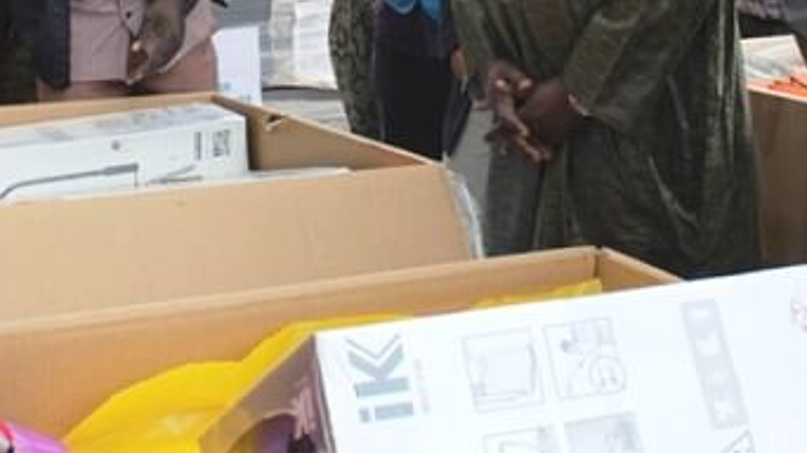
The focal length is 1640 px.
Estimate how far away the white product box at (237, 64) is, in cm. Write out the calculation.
Edges: (239, 25), (242, 102)
Actual size ≈ 22.5 cm
Size in pixels = √((242 - 239)² + (102 - 25)²) = 77 px
Depth = focal length × actual size / size in pixels = 1640 × 22.5 / 77 = 479.2 cm
